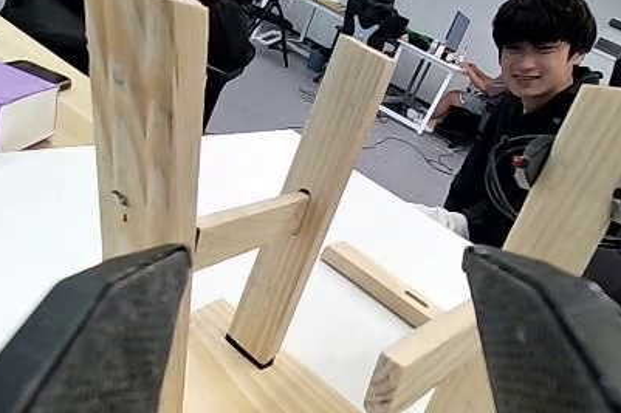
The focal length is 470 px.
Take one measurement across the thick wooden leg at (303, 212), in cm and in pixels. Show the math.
Physical size ≈ 21.6 cm
Edge pixels: (246, 355), (369, 49)
Size in pixels = sqrt((369 - 246)^2 + (355 - 49)^2) = 330 px
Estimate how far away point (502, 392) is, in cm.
8.0
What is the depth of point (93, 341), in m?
0.064
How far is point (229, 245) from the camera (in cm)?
24.2
